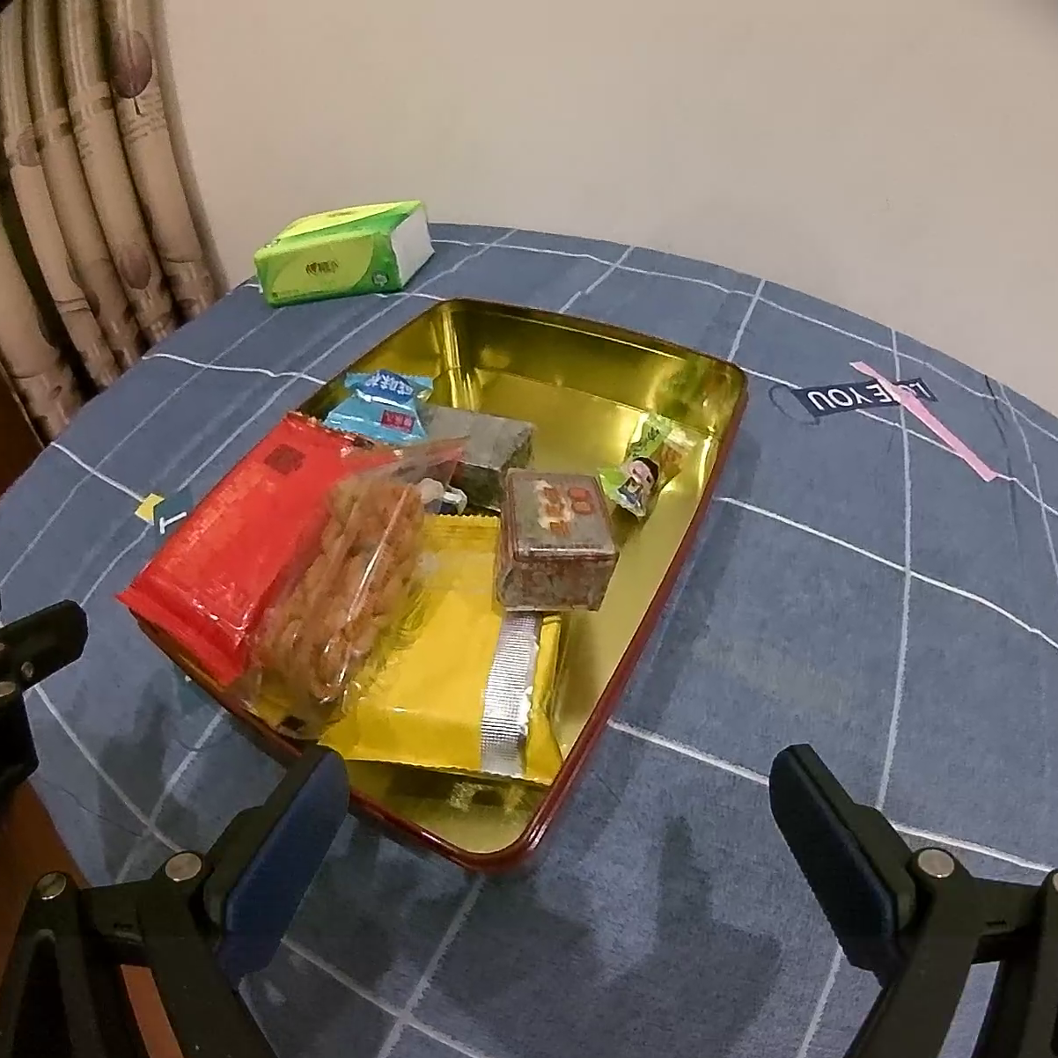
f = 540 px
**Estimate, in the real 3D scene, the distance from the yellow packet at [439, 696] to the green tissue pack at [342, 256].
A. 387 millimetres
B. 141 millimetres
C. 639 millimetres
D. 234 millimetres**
A.

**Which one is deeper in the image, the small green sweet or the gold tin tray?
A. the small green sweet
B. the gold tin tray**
B.

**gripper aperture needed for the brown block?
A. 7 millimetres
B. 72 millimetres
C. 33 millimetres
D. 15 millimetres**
C.

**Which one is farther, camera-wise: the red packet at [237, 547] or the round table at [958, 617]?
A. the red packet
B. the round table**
B.

